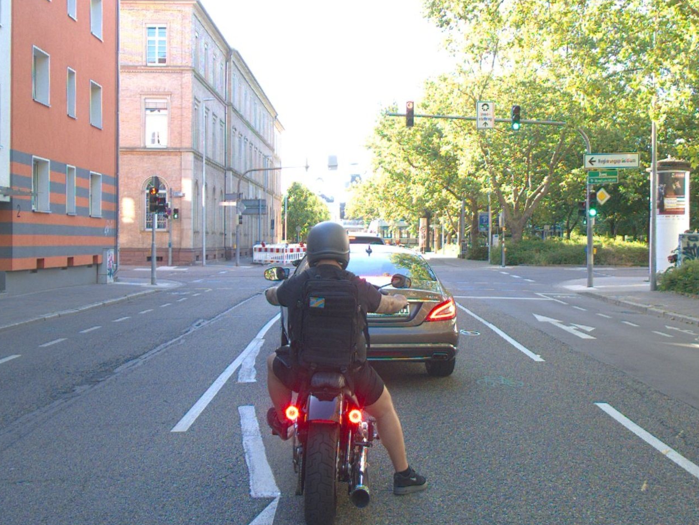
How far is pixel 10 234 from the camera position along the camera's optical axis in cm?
2215

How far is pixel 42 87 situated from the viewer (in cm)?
2455

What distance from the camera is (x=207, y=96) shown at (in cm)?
5303

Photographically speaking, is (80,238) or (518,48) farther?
(80,238)

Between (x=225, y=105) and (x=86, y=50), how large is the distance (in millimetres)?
32484

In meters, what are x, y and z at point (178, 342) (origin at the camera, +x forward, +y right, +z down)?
(13.77, -2.60, 1.16)

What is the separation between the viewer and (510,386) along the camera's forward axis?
947cm

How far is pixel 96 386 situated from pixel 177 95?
40257 millimetres

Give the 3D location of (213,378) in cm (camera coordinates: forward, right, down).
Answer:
(1011, -153, 124)

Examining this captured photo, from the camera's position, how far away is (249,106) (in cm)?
7125

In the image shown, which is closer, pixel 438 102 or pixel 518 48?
pixel 518 48

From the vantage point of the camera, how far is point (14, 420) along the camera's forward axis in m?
8.02

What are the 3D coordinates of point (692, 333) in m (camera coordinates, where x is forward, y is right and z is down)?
(15.55, 5.99, 1.19)

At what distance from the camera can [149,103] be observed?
159 feet

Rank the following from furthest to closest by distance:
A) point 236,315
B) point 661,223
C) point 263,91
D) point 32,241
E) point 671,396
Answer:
point 263,91, point 661,223, point 32,241, point 236,315, point 671,396

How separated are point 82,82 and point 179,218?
69.3 ft

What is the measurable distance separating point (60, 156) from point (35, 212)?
102 inches

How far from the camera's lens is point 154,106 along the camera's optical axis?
48435 millimetres

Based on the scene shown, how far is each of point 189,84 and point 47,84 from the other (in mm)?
24021

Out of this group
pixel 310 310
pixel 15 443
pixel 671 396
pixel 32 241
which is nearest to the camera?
pixel 310 310

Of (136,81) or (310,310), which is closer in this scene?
(310,310)

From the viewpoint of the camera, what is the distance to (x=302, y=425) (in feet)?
17.5

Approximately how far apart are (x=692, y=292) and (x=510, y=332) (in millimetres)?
10941
